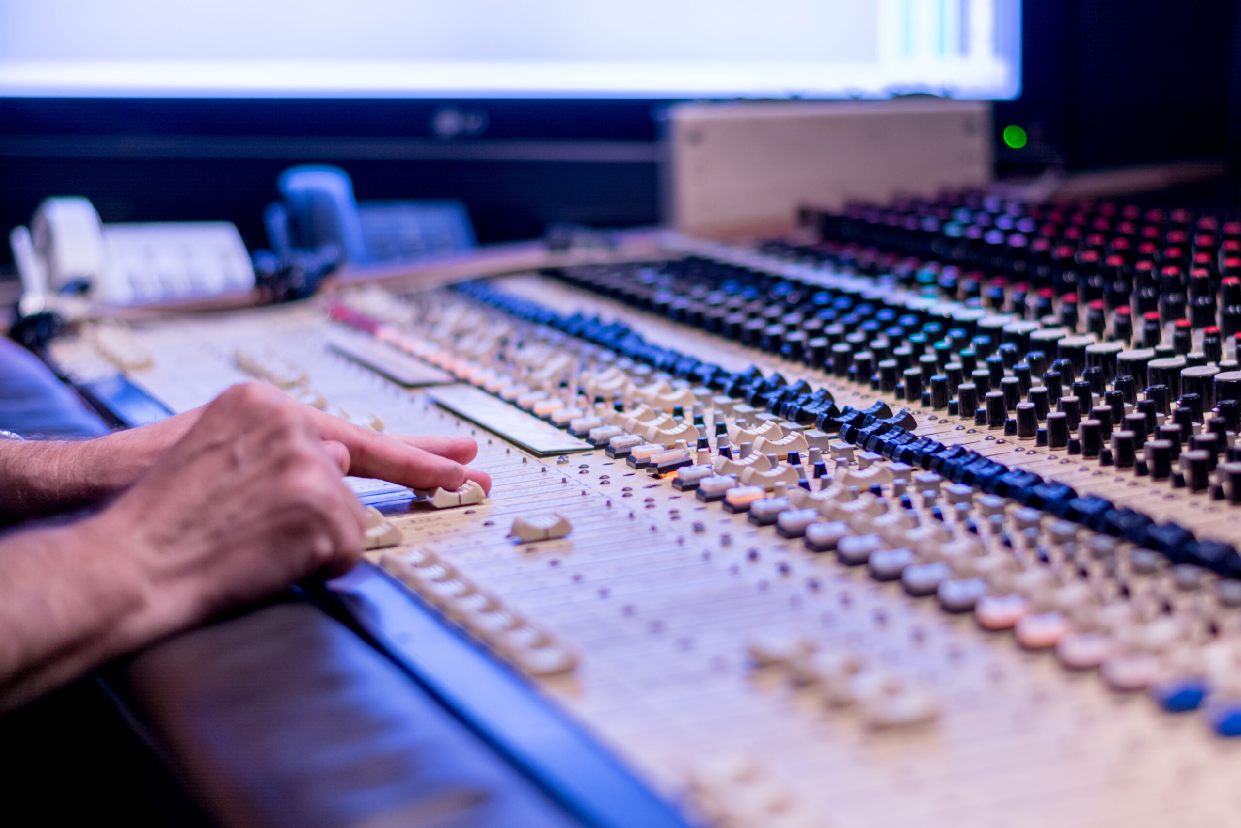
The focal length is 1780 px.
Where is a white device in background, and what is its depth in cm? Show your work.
Location: (125, 258)
Edges: (14, 248), (252, 265)
Size in the image = √((252 - 14)² + (265 - 248)²) = 239 px
Physical size ≈ 20.0 cm
Distance = focal length · physical size / size in the image = 1780 · 20.0 / 239 = 149.0 cm
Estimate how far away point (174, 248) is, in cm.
154.3
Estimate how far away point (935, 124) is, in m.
1.60
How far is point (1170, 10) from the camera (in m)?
1.72
